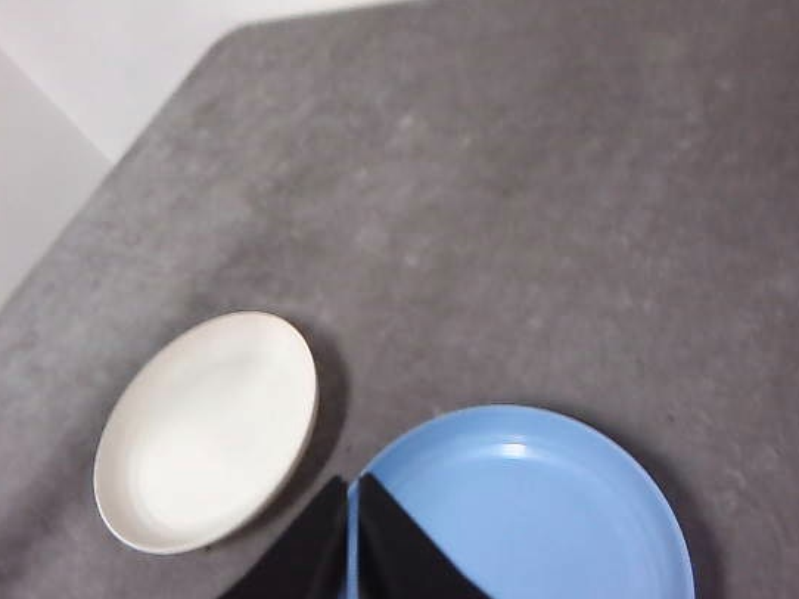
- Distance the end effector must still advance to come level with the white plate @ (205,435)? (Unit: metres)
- 0.360 m.
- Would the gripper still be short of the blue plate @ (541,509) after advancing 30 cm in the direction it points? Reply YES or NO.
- NO.
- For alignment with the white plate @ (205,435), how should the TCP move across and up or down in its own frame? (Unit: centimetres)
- Left 11.4 cm, then down 19.2 cm.
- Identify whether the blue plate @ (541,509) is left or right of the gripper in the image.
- Right.
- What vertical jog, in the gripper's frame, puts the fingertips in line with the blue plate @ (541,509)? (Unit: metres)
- Down 0.154 m.
